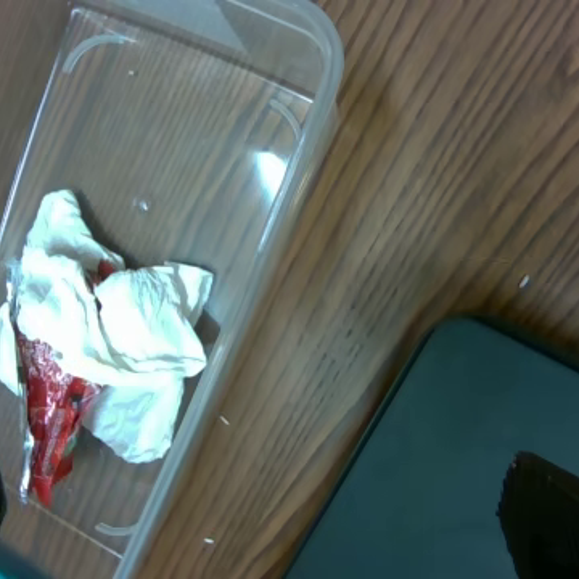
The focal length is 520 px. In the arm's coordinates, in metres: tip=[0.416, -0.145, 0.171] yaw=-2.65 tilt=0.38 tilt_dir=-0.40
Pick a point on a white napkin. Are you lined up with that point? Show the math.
White napkin: at (127, 346)
Spot straight below the gripper: (337, 311)
Offset right in the picture ≈ -0.100 m
Offset up in the picture ≈ -0.017 m
Picture right, in the arm's axes = (cos(yaw), sin(yaw)) = (cos(-2.65), sin(-2.65)) = (-0.882, -0.472)
Picture up, in the arm's axes = (-sin(yaw), cos(yaw)) = (0.472, -0.882)
Move = offset right * picture right + offset up * picture up = -0.100 * (-0.882, -0.472) + (-0.017) * (0.472, -0.882) = (0.080, 0.062) m
Goal = tip + move = (0.416, -0.145) + (0.080, 0.062) = (0.496, -0.083) m
Length of the move = sqrt(0.080^2 + 0.062^2) = 0.101 m
Lined up (within 0.02 m)? 0.101 >= 0.02, so no
